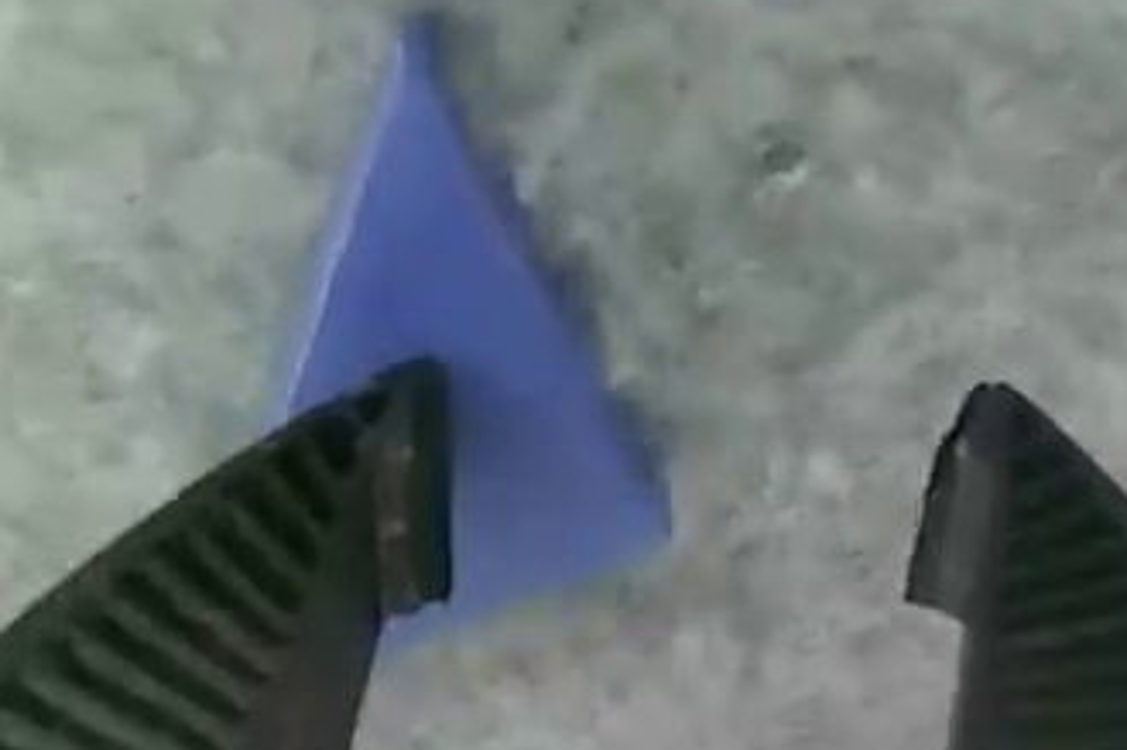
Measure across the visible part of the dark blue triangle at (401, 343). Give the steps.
Real span: about 2.5 cm
Endpoints: (285, 399), (554, 271)
Span in the image = sqrt((554 - 285)^2 + (399 - 271)^2) = 298 px
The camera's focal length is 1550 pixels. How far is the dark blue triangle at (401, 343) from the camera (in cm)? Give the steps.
Depth = focal length * real span / span in the image = 1550 * 2.5 / 298 = 13.0 cm
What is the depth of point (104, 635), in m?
0.095
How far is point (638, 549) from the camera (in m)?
0.134
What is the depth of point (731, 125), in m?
0.121
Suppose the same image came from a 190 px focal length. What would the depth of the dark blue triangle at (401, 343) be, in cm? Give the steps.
Depth = focal length * real span / span in the image = 190 * 2.5 / 298 = 1.6 cm
